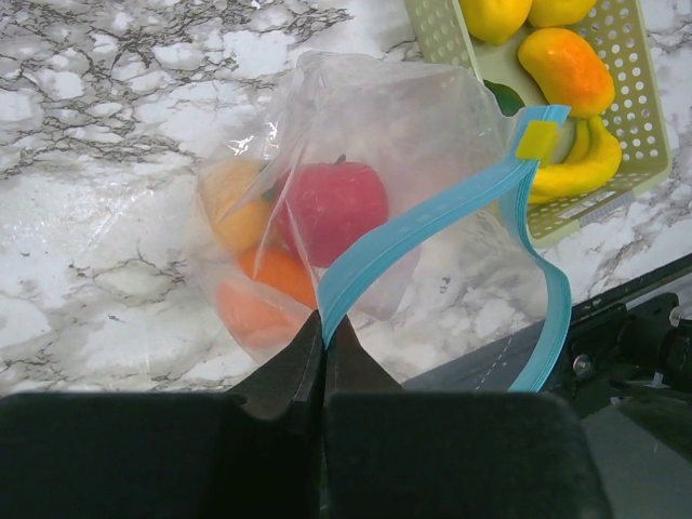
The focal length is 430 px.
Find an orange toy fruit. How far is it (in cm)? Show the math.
Location: (570, 75)
Edge pixels: (538, 30), (598, 113)
Size in the image = sqrt((598 - 538)^2 + (113 - 30)^2) = 102 px
Actual size ≈ 11.3 cm
Depth = focal length * actual size / size in the image = 430 * 11.3 / 102 = 47.6 cm
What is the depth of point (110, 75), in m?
0.346
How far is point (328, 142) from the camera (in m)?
0.411
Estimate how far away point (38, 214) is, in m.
0.339
